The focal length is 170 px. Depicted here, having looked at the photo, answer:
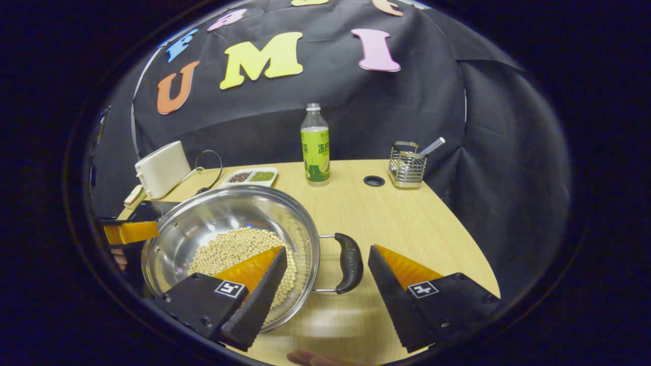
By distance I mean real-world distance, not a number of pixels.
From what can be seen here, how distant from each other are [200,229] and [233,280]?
21.8cm

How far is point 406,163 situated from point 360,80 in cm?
42.4

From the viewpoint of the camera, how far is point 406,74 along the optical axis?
44.7cm

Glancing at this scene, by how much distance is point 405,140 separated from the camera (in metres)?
0.61

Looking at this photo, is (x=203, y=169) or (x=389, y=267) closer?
(x=389, y=267)

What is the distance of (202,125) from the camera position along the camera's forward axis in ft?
1.69

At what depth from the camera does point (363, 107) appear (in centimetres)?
54.5

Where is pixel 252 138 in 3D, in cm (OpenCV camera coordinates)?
(-30.3, -22.4, 58.3)

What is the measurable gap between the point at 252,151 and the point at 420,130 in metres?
0.72

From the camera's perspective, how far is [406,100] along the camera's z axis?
51.5 centimetres

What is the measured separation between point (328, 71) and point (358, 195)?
0.53m

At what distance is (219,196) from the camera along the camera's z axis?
0.811 ft

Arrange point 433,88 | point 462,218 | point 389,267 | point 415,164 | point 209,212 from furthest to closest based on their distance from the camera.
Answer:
point 462,218 > point 433,88 > point 415,164 > point 209,212 > point 389,267

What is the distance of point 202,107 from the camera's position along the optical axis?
18.54 inches

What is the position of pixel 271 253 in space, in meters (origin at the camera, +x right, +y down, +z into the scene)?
(-0.048, 0.066, 0.125)

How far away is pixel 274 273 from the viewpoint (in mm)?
104

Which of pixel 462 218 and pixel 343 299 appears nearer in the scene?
pixel 343 299

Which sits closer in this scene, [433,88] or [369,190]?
[369,190]

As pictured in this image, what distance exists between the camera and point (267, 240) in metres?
0.23

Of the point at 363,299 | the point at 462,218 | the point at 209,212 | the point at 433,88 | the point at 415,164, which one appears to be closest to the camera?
the point at 363,299

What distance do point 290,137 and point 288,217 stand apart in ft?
1.54

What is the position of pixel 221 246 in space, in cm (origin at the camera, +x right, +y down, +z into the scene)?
(-17.1, 10.9, 20.7)

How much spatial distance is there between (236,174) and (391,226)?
0.46 metres
